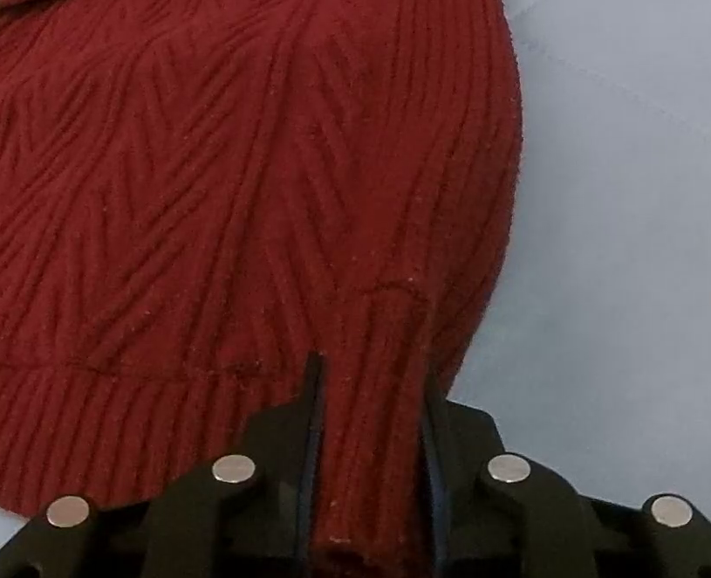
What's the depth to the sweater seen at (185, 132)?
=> approximately 0.193 meters
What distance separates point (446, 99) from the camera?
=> approximately 0.176 meters
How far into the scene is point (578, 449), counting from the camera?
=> approximately 0.121 meters
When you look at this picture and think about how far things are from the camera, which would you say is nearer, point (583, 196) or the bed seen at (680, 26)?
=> point (583, 196)
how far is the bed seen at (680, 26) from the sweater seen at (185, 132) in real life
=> approximately 0.222 meters
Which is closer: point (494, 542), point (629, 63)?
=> point (494, 542)
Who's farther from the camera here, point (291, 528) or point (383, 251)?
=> point (383, 251)
